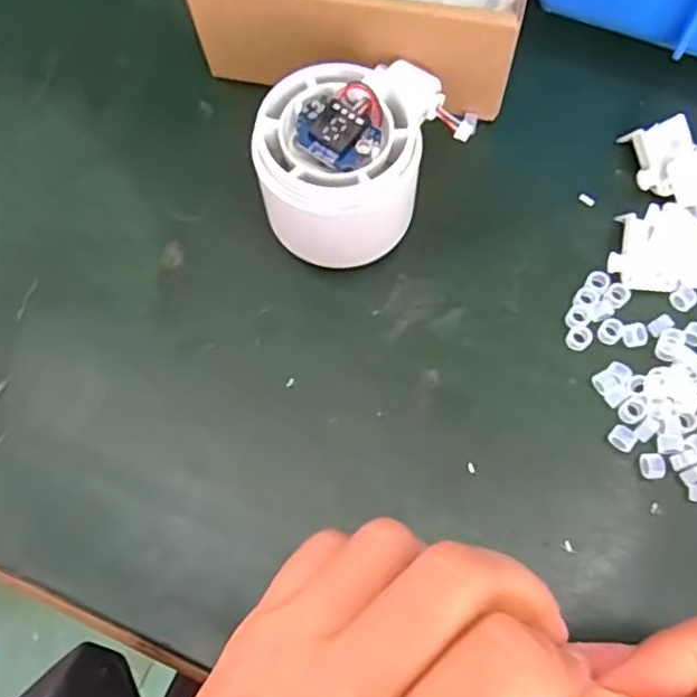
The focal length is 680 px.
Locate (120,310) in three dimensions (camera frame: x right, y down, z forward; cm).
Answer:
(-8.6, -1.4, 25.9)

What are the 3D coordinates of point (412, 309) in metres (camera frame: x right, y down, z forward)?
(0.025, -0.015, 0.264)

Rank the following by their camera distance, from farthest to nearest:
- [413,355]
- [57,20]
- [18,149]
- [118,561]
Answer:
[57,20], [18,149], [413,355], [118,561]

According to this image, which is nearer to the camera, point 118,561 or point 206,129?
point 118,561

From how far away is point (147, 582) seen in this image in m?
0.23

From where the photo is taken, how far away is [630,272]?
10.32 inches

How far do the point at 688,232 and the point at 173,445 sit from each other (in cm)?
21.1

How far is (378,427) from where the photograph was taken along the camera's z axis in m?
0.25

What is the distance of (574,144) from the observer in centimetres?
29.3

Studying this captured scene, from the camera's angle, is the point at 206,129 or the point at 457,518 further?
the point at 206,129

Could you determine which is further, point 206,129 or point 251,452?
point 206,129

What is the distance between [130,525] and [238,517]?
3.7cm

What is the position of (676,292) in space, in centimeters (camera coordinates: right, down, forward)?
(12.7, -2.2, 26.0)

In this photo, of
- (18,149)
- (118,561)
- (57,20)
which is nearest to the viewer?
(118,561)

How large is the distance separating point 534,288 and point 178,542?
6.41 inches

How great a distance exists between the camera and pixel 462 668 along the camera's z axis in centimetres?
14.2

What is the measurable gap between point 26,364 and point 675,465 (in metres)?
0.24

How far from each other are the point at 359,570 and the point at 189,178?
194mm

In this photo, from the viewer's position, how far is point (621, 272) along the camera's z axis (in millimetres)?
263

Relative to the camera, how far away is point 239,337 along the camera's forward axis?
10.25 inches

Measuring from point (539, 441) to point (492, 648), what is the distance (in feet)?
0.37

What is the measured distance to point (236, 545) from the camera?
23.2 cm

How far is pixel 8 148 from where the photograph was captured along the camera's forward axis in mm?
290
